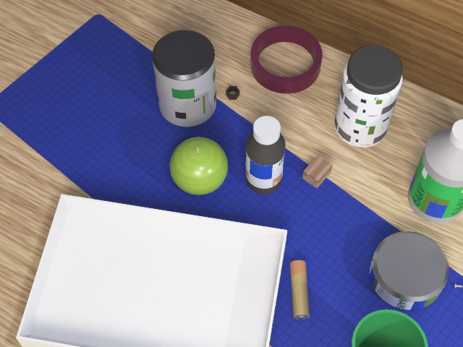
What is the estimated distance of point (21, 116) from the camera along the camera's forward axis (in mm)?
1074

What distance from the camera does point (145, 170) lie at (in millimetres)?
1035

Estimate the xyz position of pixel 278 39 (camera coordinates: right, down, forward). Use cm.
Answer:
(6.3, -18.0, 112.7)

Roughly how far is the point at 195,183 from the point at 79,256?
159 mm

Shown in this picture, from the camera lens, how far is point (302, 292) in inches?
36.90

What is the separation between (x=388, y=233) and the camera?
99.2cm

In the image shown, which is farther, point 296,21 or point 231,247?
point 296,21

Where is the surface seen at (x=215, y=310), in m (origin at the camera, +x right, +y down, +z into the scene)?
(-0.017, 0.154, 0.943)

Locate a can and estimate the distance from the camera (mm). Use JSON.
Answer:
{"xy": [409, 270], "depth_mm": 931}

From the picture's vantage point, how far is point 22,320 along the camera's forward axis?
0.901 m

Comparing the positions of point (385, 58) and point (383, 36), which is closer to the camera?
point (385, 58)

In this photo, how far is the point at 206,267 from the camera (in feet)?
3.176

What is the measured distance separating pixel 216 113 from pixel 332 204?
0.192 meters

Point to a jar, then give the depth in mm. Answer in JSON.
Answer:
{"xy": [368, 95], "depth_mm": 954}

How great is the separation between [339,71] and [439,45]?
0.407 metres

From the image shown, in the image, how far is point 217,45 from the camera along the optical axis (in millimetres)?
1130

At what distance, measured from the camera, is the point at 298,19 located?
1590 millimetres

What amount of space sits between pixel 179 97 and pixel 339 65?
0.239 meters
